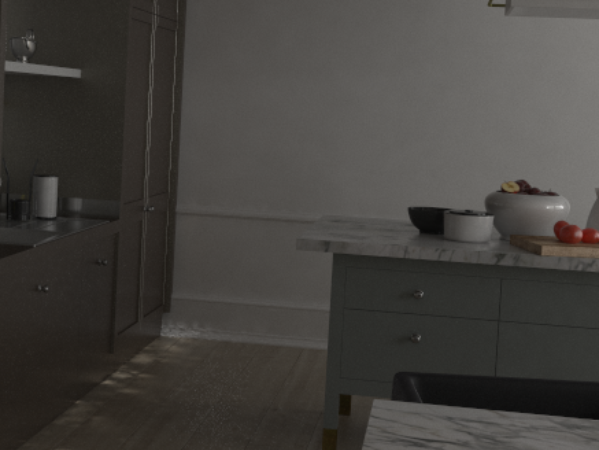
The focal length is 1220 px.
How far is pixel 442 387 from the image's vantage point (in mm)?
2544

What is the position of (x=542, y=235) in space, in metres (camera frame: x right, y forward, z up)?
(0.78, 4.01, -0.03)

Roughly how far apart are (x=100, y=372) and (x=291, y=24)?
6.23ft

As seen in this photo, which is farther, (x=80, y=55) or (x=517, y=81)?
(x=517, y=81)

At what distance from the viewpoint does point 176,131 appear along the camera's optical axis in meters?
5.70

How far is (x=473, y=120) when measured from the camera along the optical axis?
558cm

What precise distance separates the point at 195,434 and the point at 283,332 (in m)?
1.65

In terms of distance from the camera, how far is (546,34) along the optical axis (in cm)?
551

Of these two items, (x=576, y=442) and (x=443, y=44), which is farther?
(x=443, y=44)

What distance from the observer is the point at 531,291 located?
3772 mm

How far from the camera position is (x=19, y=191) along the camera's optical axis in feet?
15.6

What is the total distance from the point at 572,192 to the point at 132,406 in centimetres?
230

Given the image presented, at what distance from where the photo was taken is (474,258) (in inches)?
145

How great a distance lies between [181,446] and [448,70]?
2.38 meters

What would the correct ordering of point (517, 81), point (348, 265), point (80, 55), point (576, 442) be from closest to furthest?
point (576, 442)
point (348, 265)
point (80, 55)
point (517, 81)

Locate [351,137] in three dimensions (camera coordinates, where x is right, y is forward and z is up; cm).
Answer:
(24, 565, 40)

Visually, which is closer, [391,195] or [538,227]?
[538,227]

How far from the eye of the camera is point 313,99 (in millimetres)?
5658

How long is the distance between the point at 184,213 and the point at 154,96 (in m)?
0.70

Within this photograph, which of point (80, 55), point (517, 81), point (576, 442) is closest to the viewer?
point (576, 442)

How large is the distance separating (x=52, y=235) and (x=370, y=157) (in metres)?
1.91

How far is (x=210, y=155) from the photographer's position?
5.74 m

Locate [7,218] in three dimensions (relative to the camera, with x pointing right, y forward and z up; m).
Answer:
(-1.08, 4.44, 0.02)
